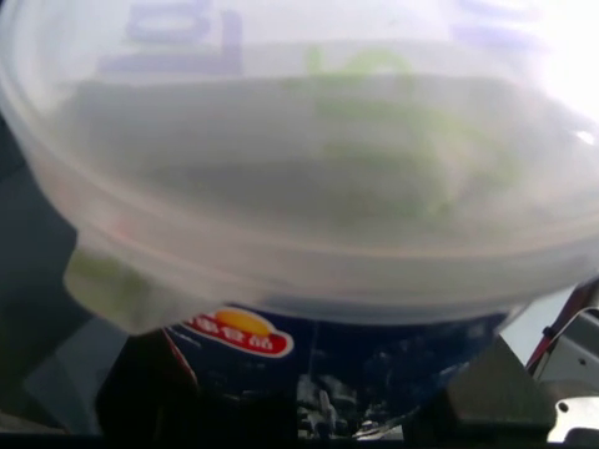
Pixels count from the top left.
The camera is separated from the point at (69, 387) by 23.5 cm.
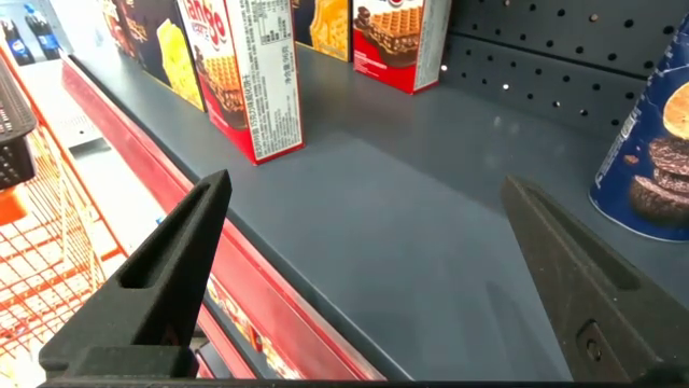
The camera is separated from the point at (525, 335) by 19.8 cm.
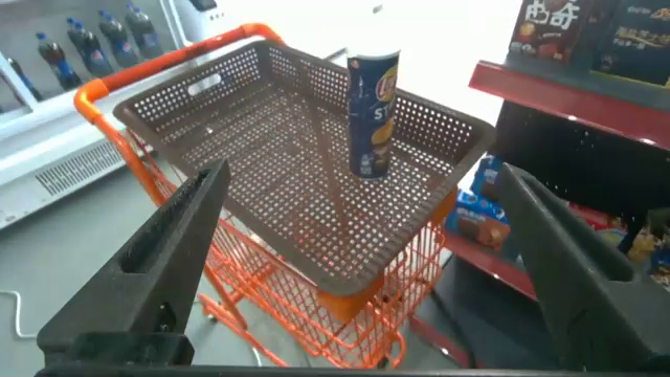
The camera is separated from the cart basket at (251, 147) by 62.0 cm.
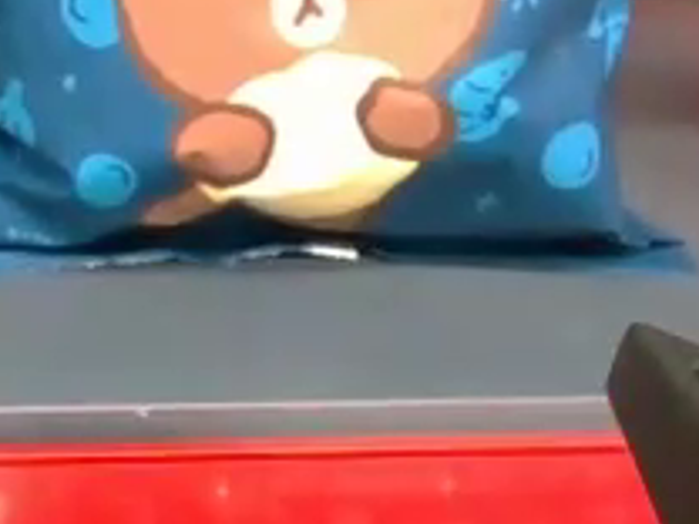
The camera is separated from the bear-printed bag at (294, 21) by 26.0 cm.
